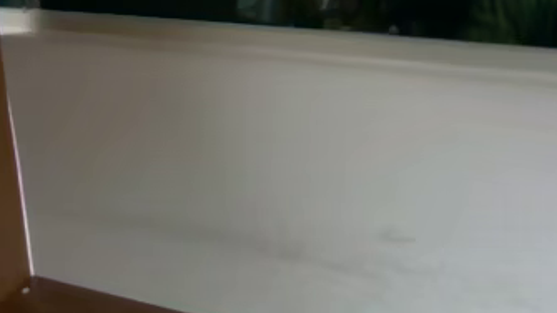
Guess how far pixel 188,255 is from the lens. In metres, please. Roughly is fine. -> 0.72 metres
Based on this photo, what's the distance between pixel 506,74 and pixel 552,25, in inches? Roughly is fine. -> 7 inches
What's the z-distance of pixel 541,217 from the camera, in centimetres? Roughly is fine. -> 57 centimetres
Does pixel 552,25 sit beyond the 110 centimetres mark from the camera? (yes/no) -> No
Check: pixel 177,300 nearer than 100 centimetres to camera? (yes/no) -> Yes
